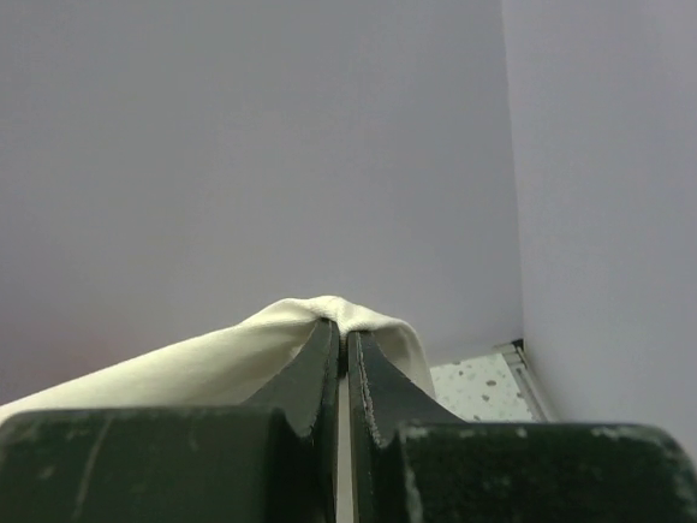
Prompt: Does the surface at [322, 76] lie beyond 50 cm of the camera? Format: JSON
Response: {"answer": true}

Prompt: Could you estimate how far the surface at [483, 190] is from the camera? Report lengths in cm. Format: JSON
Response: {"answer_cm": 83.2}

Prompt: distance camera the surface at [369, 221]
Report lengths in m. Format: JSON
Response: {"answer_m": 0.850}

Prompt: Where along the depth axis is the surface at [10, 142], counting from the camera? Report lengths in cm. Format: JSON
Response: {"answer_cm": 75.1}

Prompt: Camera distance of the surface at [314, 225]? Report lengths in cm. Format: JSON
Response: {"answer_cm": 84.8}

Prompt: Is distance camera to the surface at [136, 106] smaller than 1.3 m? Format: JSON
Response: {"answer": true}

